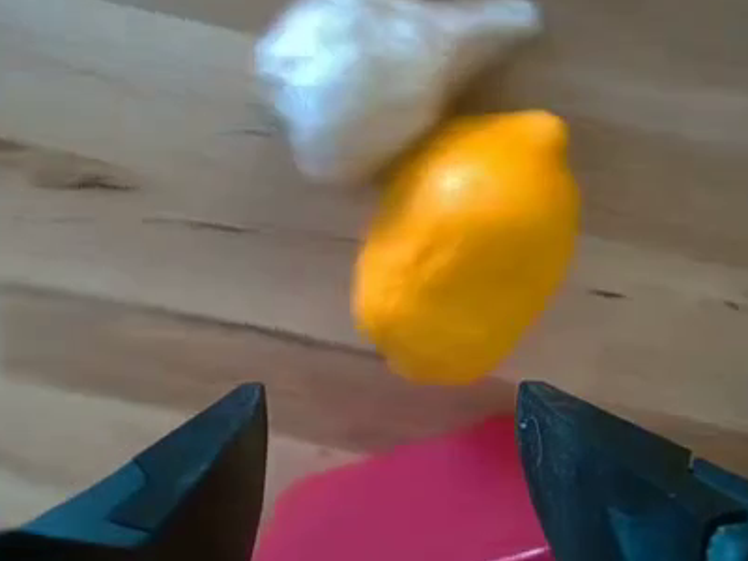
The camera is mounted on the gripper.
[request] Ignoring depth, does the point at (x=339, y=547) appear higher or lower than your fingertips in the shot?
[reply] lower
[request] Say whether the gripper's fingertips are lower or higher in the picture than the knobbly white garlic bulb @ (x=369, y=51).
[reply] lower
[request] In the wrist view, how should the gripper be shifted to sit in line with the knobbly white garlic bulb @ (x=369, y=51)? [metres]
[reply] left by 0.006 / up by 0.061
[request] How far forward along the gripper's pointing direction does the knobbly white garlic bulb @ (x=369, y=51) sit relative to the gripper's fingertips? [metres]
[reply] 0.046
